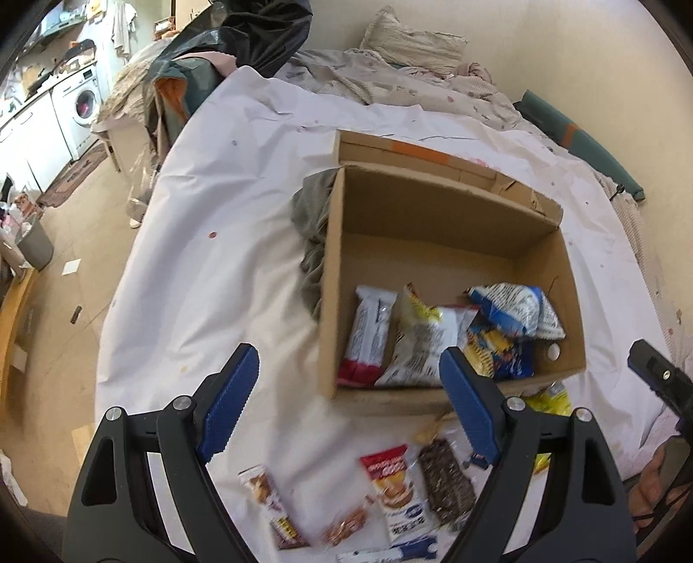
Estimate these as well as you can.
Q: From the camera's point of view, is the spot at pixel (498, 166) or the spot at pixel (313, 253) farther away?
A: the spot at pixel (498, 166)
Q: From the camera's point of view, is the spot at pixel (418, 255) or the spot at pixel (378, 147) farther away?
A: the spot at pixel (378, 147)
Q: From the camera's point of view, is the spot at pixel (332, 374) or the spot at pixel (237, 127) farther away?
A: the spot at pixel (237, 127)
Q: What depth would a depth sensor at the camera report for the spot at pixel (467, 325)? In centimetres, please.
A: roughly 26.0 cm
